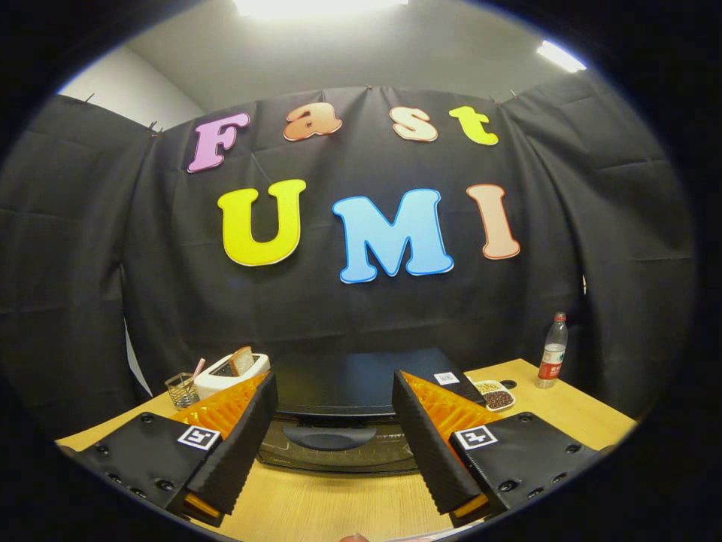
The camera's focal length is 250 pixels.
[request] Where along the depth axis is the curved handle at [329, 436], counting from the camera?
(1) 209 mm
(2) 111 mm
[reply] (1) 209 mm
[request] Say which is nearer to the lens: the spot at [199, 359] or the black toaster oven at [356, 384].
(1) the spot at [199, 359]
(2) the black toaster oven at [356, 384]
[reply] (2) the black toaster oven at [356, 384]
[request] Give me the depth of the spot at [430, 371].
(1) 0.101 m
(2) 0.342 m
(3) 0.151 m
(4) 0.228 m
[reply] (2) 0.342 m
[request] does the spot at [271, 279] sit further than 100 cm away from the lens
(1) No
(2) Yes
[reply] (1) No
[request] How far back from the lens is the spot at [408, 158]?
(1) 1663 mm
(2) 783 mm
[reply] (2) 783 mm
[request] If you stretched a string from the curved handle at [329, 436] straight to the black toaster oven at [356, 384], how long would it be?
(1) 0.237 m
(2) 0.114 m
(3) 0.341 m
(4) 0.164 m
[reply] (2) 0.114 m
